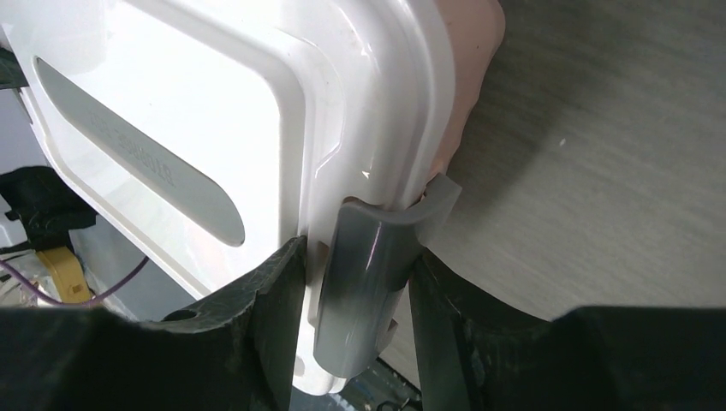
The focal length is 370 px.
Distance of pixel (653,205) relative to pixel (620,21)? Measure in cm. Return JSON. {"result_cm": 10.2}
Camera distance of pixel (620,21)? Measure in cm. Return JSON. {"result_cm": 18.6}
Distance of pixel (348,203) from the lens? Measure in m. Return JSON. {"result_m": 0.118}
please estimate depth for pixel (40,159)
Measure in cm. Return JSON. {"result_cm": 73.6}
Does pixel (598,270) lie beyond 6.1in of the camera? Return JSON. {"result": true}
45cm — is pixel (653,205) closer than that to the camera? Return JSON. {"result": true}
